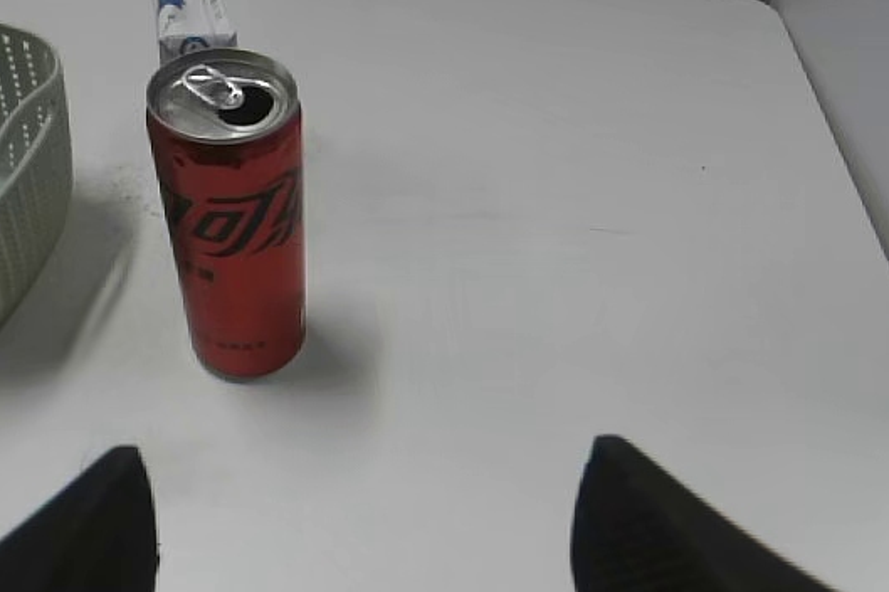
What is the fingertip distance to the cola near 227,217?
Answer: The cola near 227,217 is 7.6 inches away.
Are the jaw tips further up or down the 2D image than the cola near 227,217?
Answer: The jaw tips are further down in the 2D image.
